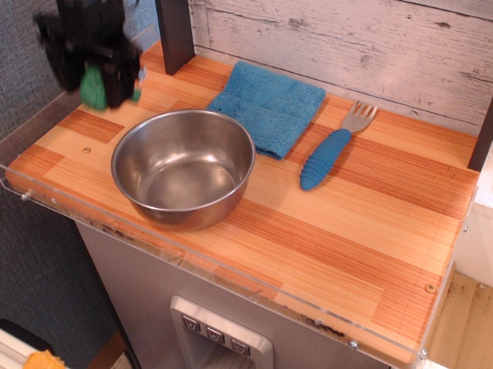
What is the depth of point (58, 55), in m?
0.43
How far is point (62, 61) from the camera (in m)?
0.44
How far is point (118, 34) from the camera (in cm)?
42.0
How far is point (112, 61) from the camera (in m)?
0.42
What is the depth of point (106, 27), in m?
0.42
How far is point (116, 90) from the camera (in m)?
0.43
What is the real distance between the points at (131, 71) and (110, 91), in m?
0.03
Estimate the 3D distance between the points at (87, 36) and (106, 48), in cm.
1.7
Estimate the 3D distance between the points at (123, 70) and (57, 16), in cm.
7.4
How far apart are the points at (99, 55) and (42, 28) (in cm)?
5.5
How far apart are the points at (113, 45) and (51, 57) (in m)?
0.07
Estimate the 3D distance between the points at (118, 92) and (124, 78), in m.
0.01
